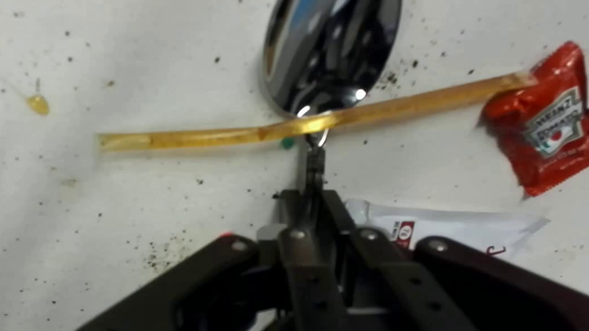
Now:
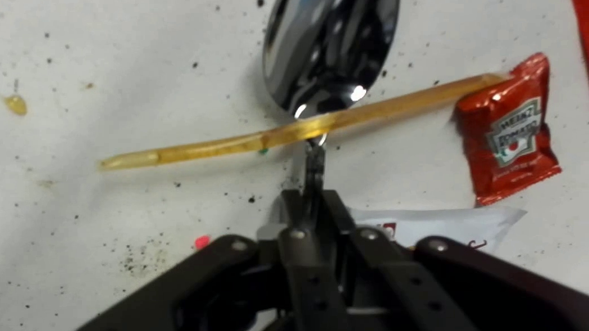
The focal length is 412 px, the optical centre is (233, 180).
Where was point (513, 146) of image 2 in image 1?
[556, 136]
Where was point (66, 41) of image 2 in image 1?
[86, 39]
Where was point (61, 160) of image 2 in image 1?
[84, 158]
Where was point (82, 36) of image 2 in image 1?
[102, 33]
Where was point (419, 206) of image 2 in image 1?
[450, 201]
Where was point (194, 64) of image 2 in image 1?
[216, 59]
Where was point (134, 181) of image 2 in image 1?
[156, 179]
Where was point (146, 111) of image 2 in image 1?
[168, 109]
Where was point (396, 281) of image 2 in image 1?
on the gripper
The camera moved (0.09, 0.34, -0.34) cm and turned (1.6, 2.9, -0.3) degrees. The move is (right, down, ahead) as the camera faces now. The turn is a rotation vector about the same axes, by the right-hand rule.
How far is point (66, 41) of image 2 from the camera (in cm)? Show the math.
Match in image 1: (86, 39)
Lens distortion: small
Without the rotation = (86, 39) rotated by (-1.6, -2.9, 0.3) degrees = (64, 48)
Disparity in y = 48 - 41 = 7 px, too small to triangulate
Estimated depth ≈ 12.8 cm
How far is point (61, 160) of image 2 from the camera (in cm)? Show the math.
Match in image 1: (84, 158)
Lens distortion: small
Without the rotation = (84, 158) rotated by (-1.6, -2.9, 0.3) degrees = (60, 168)
Disparity in y = 168 - 160 = 8 px, too small to triangulate
Estimated depth ≈ 14.5 cm
